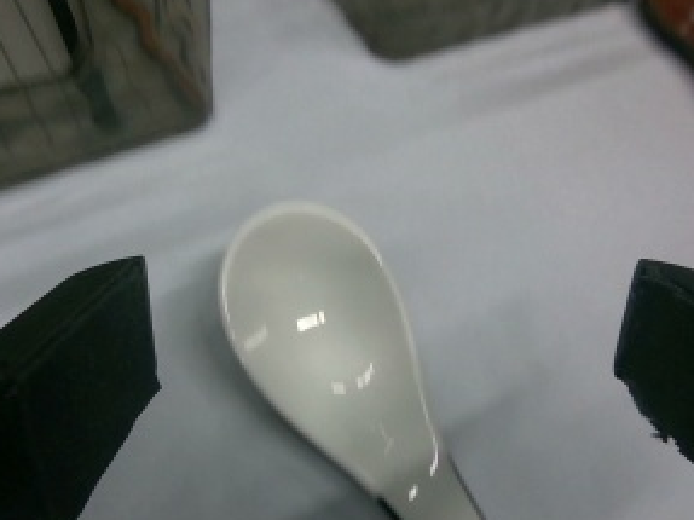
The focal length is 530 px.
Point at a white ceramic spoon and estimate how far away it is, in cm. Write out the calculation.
Location: (313, 308)
Edges: (271, 210), (390, 508)
Span in pixels = √((390 - 271)² + (508 - 210)²) = 321 px
Actual span ≈ 7.4 cm
Depth = focal length × actual span / span in pixels = 530 × 7.4 / 321 = 12.2 cm
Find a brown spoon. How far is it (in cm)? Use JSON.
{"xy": [687, 3], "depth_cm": 23.0}
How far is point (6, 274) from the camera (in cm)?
13.1
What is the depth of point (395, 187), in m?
0.166
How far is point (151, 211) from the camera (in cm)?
14.7
